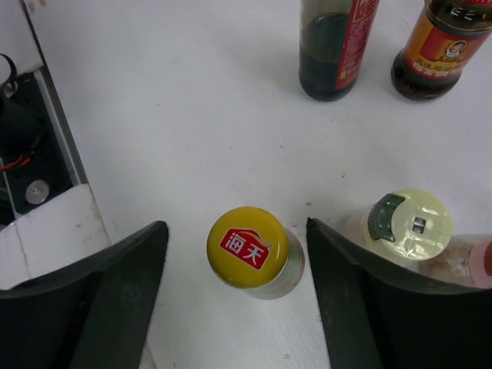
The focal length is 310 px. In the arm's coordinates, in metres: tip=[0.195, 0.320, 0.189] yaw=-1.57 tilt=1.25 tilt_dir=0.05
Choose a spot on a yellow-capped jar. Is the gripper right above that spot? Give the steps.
Yellow-capped jar: pixel (255, 255)
Spot straight below the gripper: (236, 225)
Offset right in the image ≈ 0.012 m
Offset up in the image ≈ -0.019 m
Image right, in the arm's axes = (cos(yaw), sin(yaw)) = (cos(-1.57), sin(-1.57)) = (0.001, -1.000)
Image up, in the arm's axes = (-sin(yaw), cos(yaw)) = (1.000, 0.001)
Move = offset right × image right + offset up × image up = 0.012 × (0.001, -1.000) + (-0.019) × (1.000, 0.001) = (-0.019, -0.012) m
New position = tip + move = (0.195, 0.320) + (-0.019, -0.012) = (0.176, 0.308) m
Length of the move = √((-0.019)² + (-0.012)²) = 0.022 m
Lined up (within 0.02 m)? 0.022 ≥ 0.02, so no
